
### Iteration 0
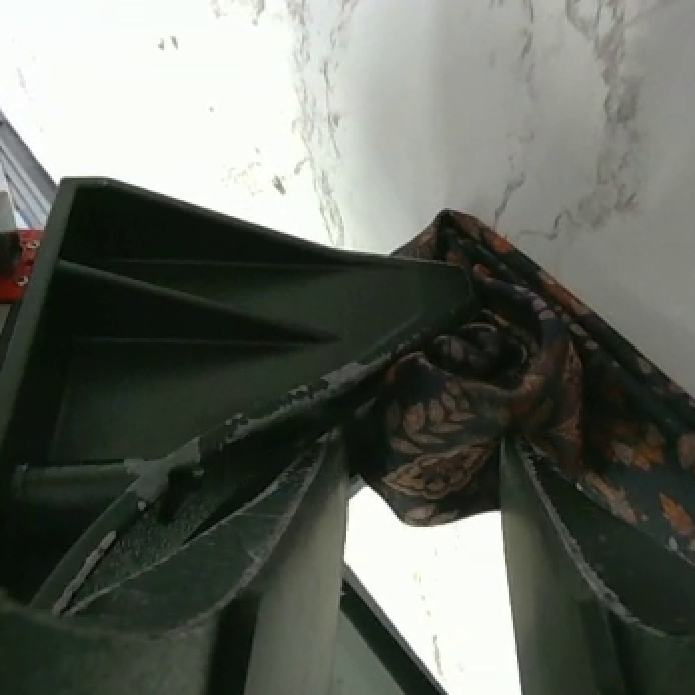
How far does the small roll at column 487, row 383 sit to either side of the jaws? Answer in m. 0.012 right
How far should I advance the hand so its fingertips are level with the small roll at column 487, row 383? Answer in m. 0.008

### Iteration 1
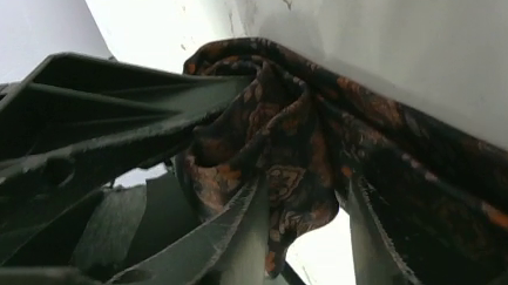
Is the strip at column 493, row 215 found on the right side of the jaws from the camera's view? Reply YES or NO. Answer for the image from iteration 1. YES
